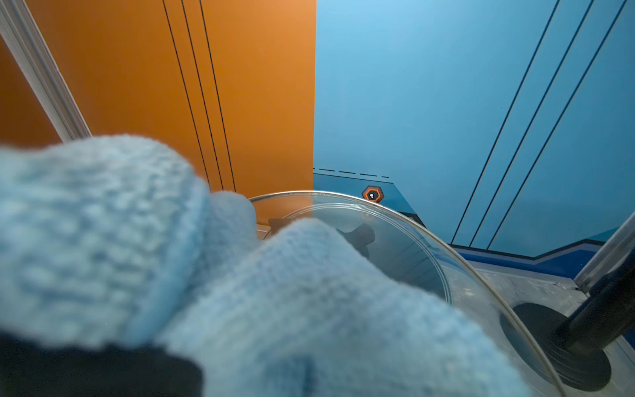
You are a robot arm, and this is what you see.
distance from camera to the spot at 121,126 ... 54.7 centimetres
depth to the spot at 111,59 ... 46.6 centimetres
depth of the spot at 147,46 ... 43.5 centimetres
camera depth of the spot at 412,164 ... 43.7 centimetres
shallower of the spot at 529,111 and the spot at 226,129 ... the spot at 529,111
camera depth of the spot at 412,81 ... 36.9 centimetres
